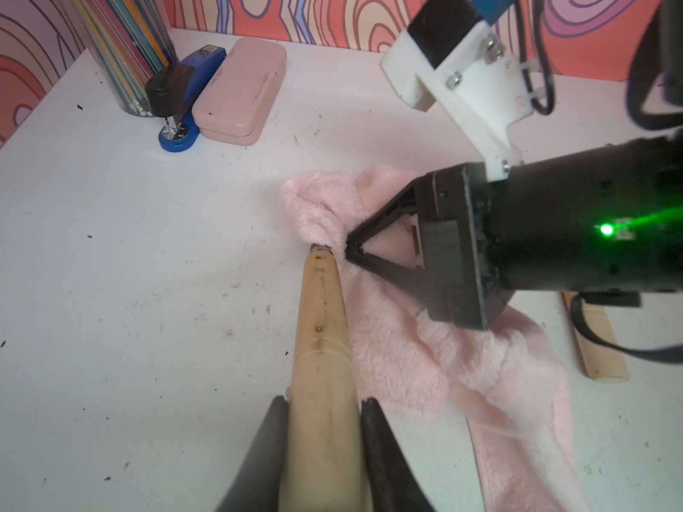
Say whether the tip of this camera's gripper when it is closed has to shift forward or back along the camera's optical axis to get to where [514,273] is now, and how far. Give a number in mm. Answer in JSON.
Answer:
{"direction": "forward", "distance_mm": 40}

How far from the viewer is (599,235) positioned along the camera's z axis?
115mm

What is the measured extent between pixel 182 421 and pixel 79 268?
153 millimetres

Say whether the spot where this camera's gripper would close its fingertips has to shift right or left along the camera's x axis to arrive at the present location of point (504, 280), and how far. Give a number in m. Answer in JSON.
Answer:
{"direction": "right", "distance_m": 0.083}

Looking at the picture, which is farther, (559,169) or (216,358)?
(216,358)

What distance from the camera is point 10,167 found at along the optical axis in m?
0.261

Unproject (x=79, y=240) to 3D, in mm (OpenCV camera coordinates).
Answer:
(-235, -13, 237)

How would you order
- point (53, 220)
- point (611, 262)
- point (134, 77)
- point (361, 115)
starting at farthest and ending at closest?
point (361, 115), point (134, 77), point (53, 220), point (611, 262)

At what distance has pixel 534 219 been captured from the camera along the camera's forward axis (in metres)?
0.126

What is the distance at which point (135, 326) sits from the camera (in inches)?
8.39

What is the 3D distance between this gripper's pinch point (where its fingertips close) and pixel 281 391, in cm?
12.8

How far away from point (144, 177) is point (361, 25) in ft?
1.293

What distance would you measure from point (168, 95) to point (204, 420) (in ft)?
0.885

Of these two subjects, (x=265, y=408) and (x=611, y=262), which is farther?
(x=265, y=408)

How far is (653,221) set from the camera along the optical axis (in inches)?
4.19

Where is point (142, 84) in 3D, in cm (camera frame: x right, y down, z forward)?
(-21.2, -17.1, 28.5)

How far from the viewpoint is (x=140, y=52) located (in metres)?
0.266

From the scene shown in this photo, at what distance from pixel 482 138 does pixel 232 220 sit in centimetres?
21.7

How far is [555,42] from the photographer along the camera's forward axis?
484 mm

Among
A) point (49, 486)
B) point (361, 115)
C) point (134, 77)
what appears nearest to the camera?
point (49, 486)

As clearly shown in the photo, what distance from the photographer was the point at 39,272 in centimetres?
21.9

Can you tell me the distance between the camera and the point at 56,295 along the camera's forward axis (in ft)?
0.702

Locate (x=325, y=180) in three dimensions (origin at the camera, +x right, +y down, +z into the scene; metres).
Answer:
(-0.012, -0.052, 0.209)

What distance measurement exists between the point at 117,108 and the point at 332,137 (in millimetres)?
258

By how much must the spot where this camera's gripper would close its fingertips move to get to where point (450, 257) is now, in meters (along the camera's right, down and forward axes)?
(0.054, -0.048, 0.031)

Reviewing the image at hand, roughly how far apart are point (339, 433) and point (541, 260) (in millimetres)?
106

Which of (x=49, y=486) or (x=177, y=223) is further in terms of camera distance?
(x=177, y=223)
